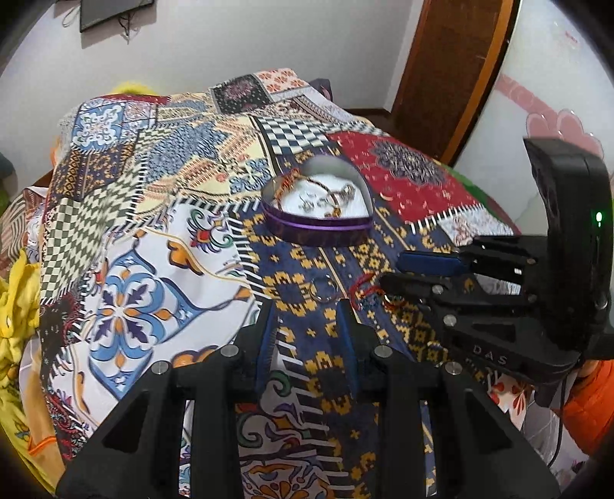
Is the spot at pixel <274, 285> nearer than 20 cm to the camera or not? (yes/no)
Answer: Yes.
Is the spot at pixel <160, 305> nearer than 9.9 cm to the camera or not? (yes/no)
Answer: No.
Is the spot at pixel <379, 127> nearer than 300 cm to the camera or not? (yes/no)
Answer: Yes.
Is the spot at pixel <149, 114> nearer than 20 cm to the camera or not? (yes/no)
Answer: No.
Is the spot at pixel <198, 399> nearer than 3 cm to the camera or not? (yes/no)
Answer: No.
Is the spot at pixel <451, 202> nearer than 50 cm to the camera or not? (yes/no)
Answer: Yes.
